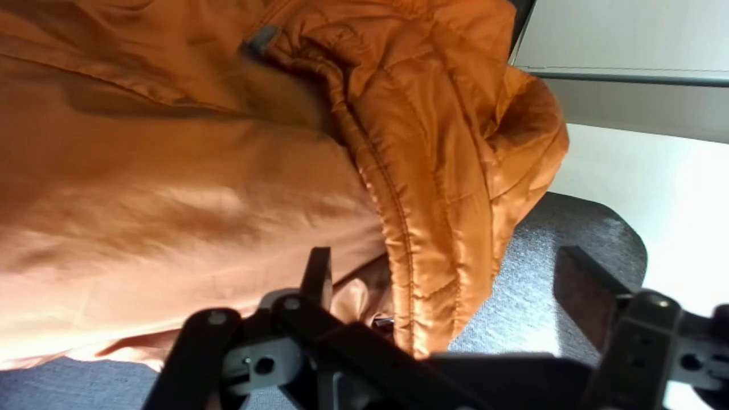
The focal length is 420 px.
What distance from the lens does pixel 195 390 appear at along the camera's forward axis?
8.3 centimetres

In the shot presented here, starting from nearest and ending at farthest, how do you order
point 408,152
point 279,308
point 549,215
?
point 279,308
point 408,152
point 549,215

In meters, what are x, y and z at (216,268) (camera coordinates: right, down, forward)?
(-0.059, 0.024, 0.164)

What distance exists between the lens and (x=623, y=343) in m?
0.09

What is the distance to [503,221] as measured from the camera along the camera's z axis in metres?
0.21

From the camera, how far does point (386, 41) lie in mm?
212

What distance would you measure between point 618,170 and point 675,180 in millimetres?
132

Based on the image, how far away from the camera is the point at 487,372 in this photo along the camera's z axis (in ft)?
0.30

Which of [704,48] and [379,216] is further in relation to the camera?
[704,48]

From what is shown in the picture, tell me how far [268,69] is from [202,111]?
0.251ft

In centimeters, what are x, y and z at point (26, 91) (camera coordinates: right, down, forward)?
(-11.6, -4.0, 14.3)

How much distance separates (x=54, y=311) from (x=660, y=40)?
4.962 feet

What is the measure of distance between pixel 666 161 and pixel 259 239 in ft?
3.98

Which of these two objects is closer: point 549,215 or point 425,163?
point 425,163

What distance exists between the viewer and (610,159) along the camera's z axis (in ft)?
3.79

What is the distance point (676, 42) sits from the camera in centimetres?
117.0

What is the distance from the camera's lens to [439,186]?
19.6cm
